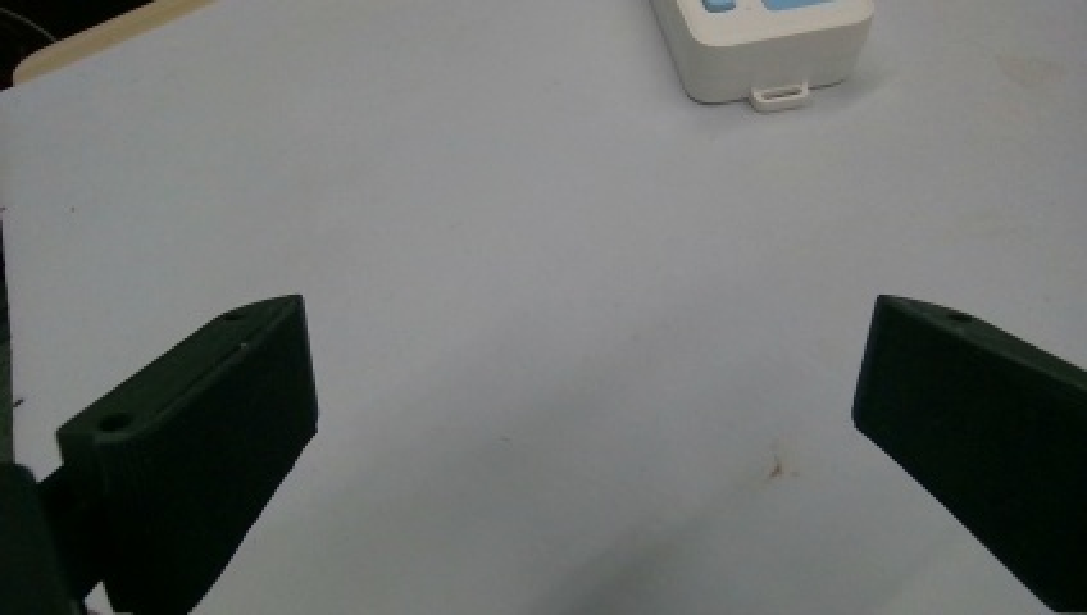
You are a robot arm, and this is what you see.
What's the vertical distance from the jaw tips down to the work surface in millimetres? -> 66
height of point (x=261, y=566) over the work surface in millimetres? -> 0
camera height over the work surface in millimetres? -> 162
